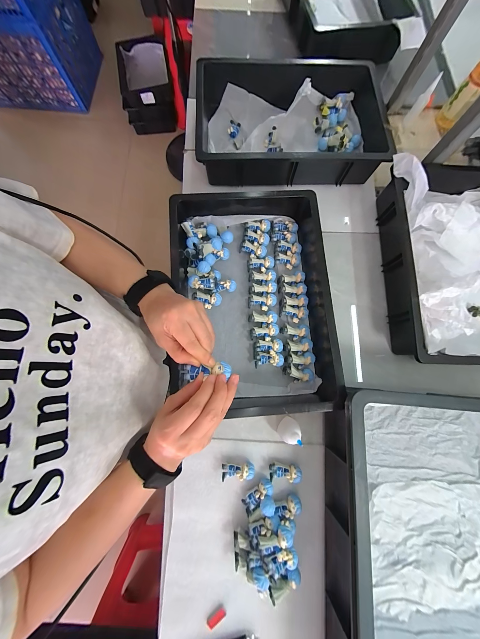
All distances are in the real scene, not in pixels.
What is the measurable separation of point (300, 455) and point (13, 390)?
46.5 cm

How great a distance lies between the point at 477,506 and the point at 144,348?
0.690 m

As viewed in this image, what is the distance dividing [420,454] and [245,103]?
0.971 metres

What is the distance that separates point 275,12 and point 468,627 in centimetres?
164.6

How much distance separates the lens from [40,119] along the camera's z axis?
154.5cm

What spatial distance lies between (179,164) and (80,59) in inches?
41.31

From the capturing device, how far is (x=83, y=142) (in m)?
1.568

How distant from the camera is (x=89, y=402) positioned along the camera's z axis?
0.689ft

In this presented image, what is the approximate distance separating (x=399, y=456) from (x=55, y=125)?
2.624 metres

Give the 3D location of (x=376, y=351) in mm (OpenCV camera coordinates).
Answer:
(318, 74, 500)

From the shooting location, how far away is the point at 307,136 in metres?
0.594

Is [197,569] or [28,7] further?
[28,7]

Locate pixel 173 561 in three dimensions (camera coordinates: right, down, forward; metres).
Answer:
(-0.124, 0.453, 0.401)

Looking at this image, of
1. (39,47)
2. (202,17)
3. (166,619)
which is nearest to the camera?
(166,619)

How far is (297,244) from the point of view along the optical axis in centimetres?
50.3

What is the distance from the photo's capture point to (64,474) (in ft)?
0.586

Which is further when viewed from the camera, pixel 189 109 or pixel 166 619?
pixel 189 109

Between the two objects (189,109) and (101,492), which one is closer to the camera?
(101,492)

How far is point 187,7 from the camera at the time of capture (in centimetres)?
104.2

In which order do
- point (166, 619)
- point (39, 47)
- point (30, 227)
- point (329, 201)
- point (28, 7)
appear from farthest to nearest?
point (39, 47)
point (28, 7)
point (329, 201)
point (166, 619)
point (30, 227)

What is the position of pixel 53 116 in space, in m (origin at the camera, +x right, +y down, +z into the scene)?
(-1.355, -1.476, 1.558)

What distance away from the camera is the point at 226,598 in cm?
39.1

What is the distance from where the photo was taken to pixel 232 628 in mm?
377
